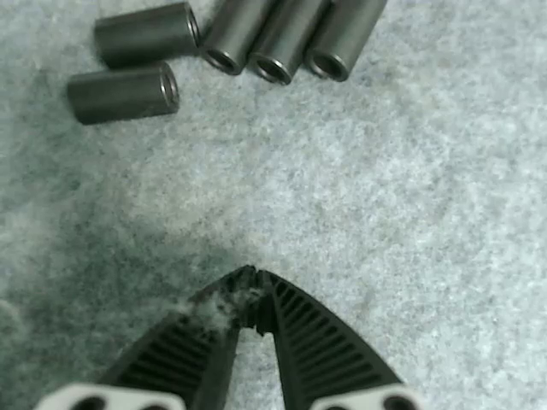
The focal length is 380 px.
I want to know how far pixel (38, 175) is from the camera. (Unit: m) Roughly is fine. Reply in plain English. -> It's roughly 0.14 m from the lens.
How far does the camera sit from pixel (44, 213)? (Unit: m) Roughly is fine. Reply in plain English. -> Looks like 0.13 m.
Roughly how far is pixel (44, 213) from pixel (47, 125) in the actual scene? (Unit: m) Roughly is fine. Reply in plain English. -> Around 0.03 m.
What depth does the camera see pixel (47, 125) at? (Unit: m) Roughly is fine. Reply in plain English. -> Roughly 0.14 m.
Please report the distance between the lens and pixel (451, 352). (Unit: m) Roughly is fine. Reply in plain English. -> Around 0.12 m.
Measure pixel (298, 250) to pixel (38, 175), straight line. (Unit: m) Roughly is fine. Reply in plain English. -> Around 0.09 m, point to point.
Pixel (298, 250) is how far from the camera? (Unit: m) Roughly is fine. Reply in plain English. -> 0.13 m or so.
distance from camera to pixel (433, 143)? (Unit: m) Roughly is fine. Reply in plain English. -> The camera is 0.13 m from pixel (433, 143).
